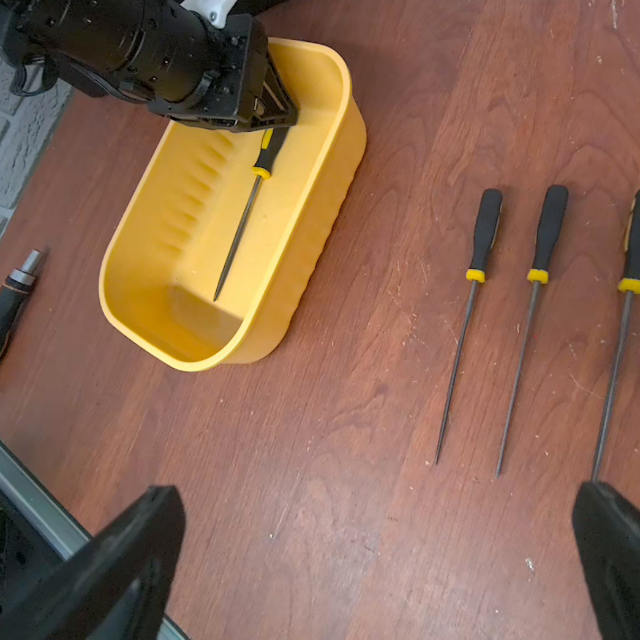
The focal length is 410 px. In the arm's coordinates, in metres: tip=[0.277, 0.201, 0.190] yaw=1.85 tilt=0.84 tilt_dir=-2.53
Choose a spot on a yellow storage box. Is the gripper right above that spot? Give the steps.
Yellow storage box: at (177, 227)
Spot straight below the gripper: (482, 456)
Error right in the picture ≈ -0.263 m
Error up in the picture ≈ 0.176 m
Picture right, in the arm's axes = (cos(yaw), sin(yaw)) = (cos(1.85), sin(1.85)) = (-0.276, 0.961)
Picture up, in the arm's axes = (-sin(yaw), cos(yaw)) = (-0.961, -0.276)
Move = error right · picture right + error up · picture up = -0.263 · (-0.276, 0.961) + 0.176 · (-0.961, -0.276) = (-0.097, -0.301) m
New position = tip + move = (0.277, 0.201) + (-0.097, -0.301) = (0.180, -0.100) m
Length of the move = √((-0.097)² + (-0.301)²) = 0.316 m
Lined up (within 0.02 m)? 0.316 ≥ 0.02, so no
